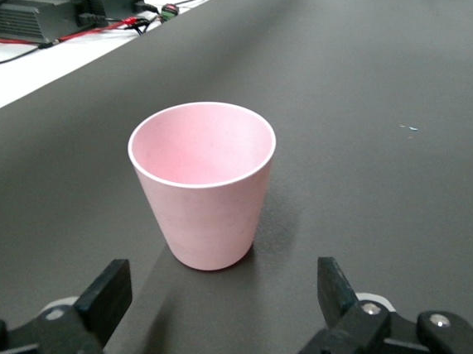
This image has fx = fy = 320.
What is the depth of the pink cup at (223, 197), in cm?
19.4
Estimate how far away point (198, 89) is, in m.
0.395
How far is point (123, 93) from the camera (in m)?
0.383
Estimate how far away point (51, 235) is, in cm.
21.7
